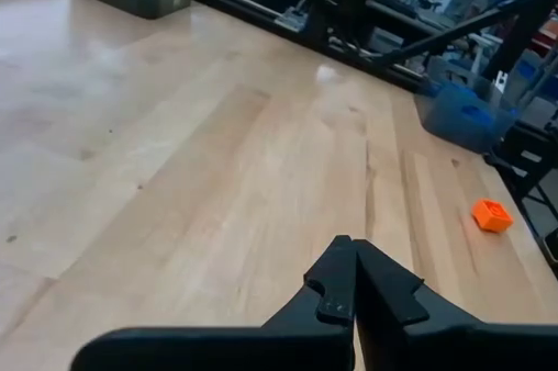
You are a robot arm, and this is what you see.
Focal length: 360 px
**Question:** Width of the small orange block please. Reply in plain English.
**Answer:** The width across the small orange block works out to 4.5 centimetres.

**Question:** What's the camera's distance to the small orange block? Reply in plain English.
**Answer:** The camera sees the small orange block at a depth of 41.0 centimetres.

